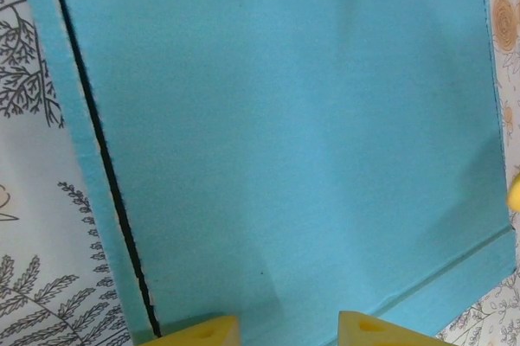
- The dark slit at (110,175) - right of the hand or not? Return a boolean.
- False
